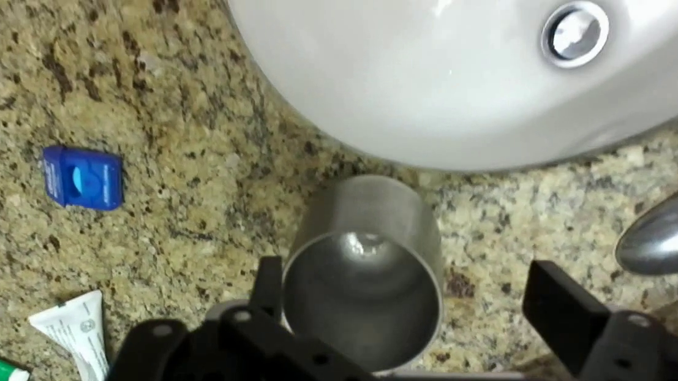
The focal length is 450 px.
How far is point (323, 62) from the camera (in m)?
0.288
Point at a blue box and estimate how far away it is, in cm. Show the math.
Pixel: (83, 177)
Opposite edges: (44, 173), (123, 183)
Size in the image = sqrt((123 - 44)^2 + (183 - 173)^2) = 80 px
Real size: about 5.5 cm
Distance from the camera = focal length * real size / size in the image = 450 * 5.5 / 80 = 30.9 cm
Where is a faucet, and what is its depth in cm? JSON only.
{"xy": [672, 235], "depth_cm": 27.1}
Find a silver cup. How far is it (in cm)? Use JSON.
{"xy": [364, 269], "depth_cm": 30.4}
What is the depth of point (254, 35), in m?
0.286
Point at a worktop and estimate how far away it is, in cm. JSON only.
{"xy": [188, 208], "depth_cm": 33.3}
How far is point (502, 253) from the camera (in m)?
0.308
